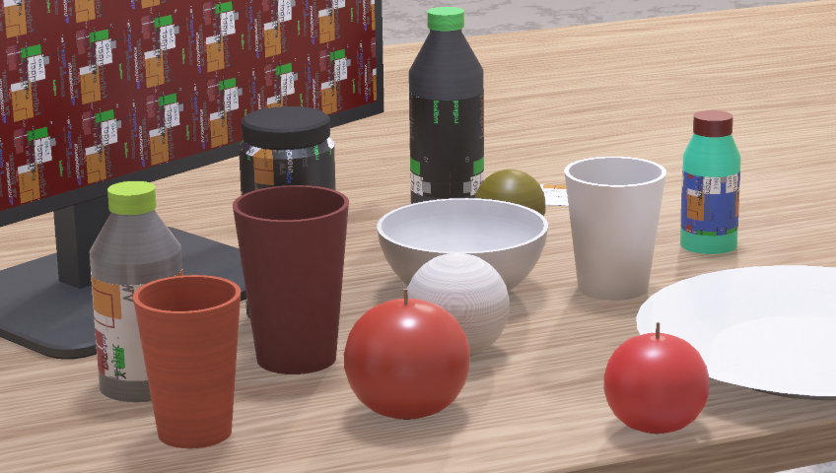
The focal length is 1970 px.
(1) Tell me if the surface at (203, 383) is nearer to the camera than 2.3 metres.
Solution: Yes
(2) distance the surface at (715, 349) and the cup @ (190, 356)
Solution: Around 0.37 metres
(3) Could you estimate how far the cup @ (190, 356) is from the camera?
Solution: Around 1.18 metres
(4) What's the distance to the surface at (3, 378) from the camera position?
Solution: Around 1.31 metres
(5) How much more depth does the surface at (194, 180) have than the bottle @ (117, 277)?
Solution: Around 0.48 metres
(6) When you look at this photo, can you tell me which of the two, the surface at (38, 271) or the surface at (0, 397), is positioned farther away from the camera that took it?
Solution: The surface at (38, 271)
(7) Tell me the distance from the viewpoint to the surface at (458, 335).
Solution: Around 1.22 metres
